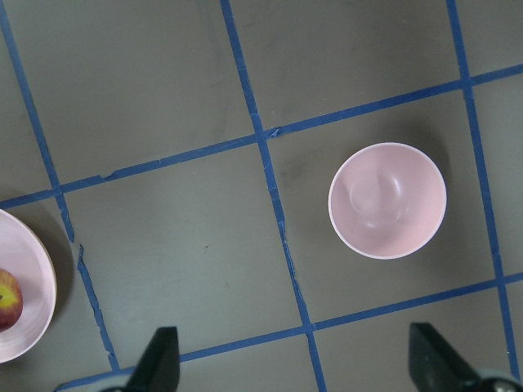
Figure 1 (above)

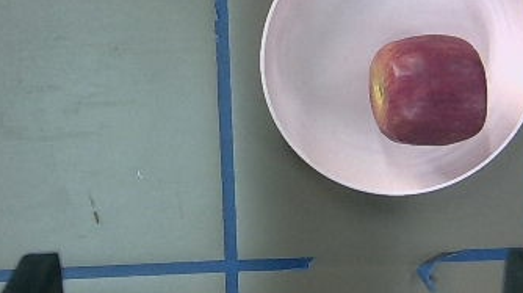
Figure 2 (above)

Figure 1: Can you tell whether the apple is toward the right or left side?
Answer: left
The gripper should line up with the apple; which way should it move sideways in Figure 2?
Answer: right
